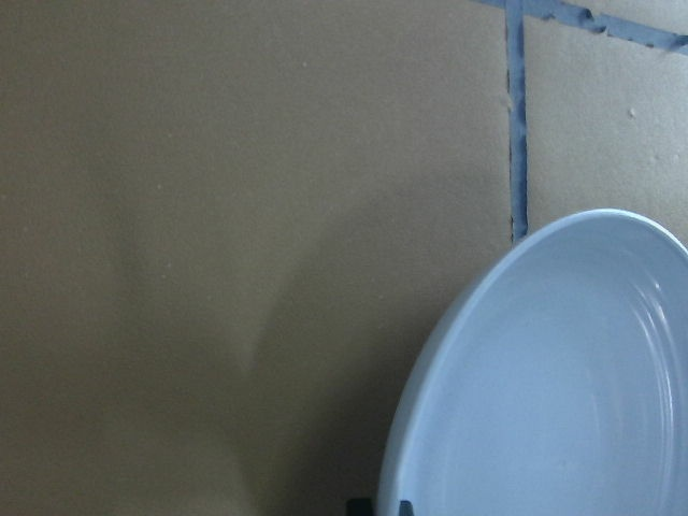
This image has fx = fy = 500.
What is the distance between the camera and the plate @ x=559, y=410?
~21.1cm
I want the depth gap: how far behind pixel x=173, y=192 is pixel x=542, y=246?
~4.3cm
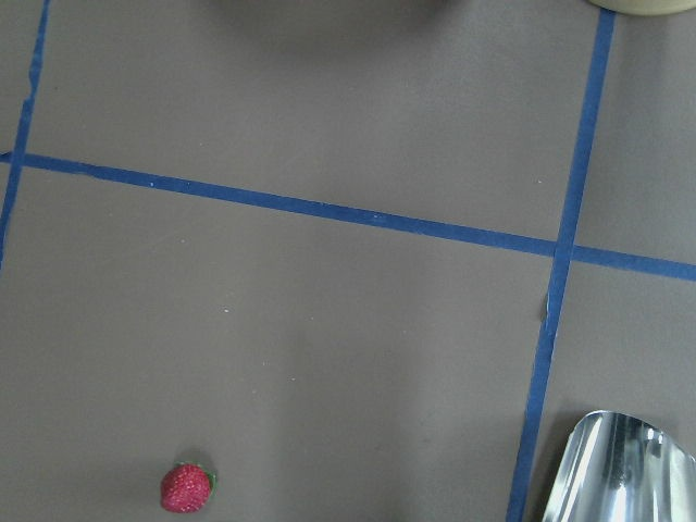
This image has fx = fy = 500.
What is the distance between the camera and pixel x=11, y=183?
~37.9cm
